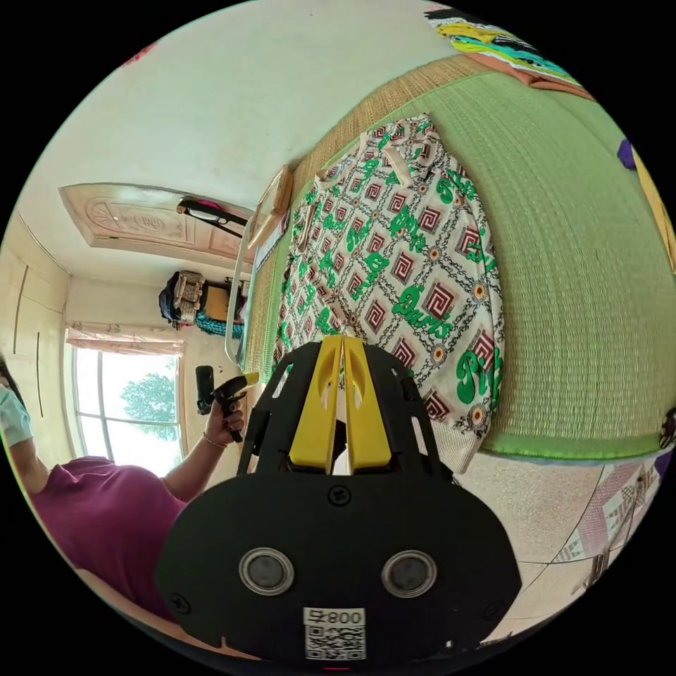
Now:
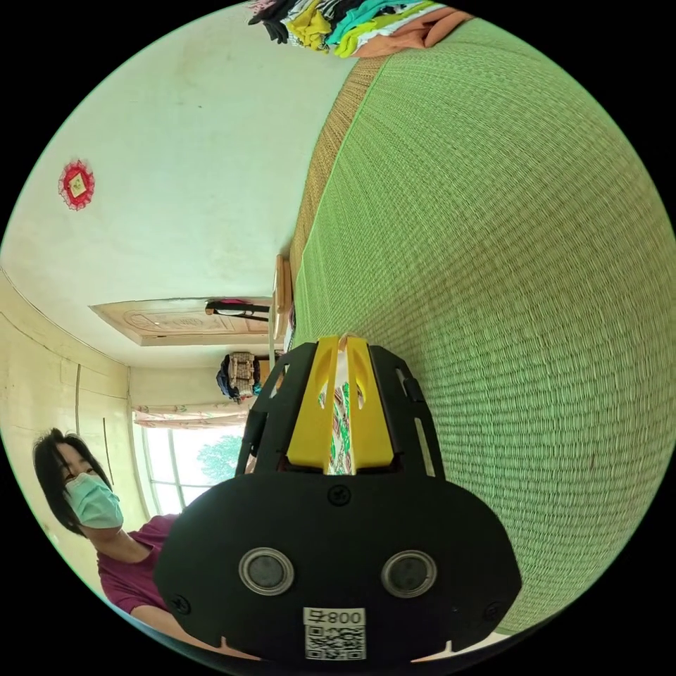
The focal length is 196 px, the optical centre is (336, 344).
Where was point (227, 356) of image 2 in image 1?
[177, 273]
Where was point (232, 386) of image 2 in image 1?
[175, 306]
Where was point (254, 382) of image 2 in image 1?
[199, 306]
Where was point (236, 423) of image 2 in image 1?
[170, 352]
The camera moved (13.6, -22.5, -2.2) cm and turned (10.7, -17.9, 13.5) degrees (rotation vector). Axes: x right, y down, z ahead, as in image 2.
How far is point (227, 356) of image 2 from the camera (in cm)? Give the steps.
Match in image 1: (177, 273)
Lens distortion: too large to triangulate
Estimated depth: about 245.5 cm
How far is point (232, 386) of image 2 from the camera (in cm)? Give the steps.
Match in image 1: (175, 306)
Lens distortion: too large to triangulate
Estimated depth: about 233.3 cm
